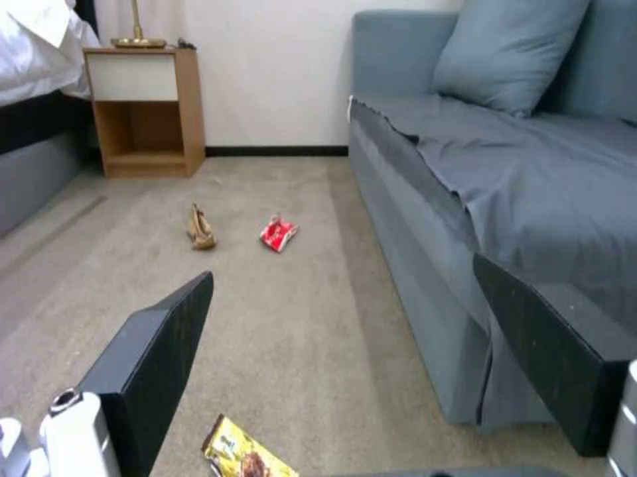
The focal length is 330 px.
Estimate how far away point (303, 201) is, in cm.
137.0
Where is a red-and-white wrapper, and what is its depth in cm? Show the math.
Position in the image: (275, 236)
Edge pixels: (267, 225), (288, 240)
Size in the image = √((288 - 267)² + (240 - 225)²) = 26 px
True size ≈ 7.9 cm
Distance from the camera = focal length × true size / size in the image = 330 × 7.9 / 26 = 100.3 cm
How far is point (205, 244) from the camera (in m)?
1.019
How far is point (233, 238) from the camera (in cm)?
109.4
